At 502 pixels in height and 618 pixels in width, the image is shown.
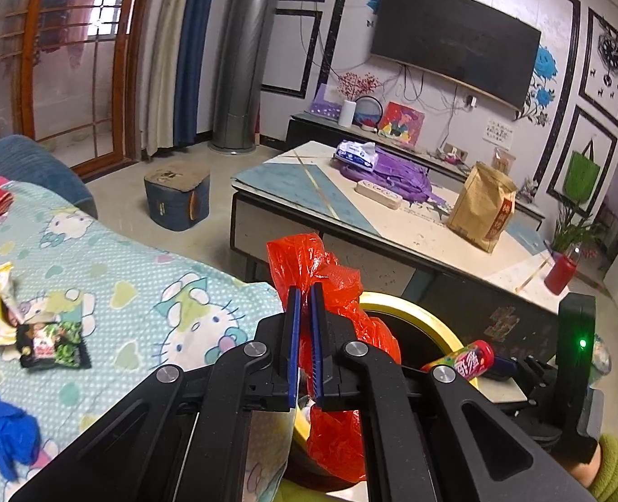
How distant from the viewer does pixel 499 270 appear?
724 millimetres

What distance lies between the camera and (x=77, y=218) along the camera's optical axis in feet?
1.012

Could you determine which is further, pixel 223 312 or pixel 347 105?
pixel 347 105

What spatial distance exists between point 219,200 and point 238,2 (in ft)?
5.450

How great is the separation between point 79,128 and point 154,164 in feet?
2.206

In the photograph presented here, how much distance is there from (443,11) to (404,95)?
79.2cm

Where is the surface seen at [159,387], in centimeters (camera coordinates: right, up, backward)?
(-4.0, -3.8, -6.1)

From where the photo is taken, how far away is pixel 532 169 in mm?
1610

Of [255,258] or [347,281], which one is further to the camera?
[255,258]

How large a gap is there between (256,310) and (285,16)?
253.2cm

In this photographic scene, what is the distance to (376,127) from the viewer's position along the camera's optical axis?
1.958 meters

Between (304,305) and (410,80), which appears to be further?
(410,80)

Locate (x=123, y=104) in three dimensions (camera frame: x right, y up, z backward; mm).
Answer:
(-1375, 1053, -1511)

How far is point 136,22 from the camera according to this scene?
3.800 ft

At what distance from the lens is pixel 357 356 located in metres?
0.076

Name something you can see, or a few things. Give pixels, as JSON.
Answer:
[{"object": "red plastic bag", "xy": [330, 285]}]

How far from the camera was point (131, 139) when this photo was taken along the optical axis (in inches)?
66.06

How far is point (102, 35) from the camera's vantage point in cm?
103.0
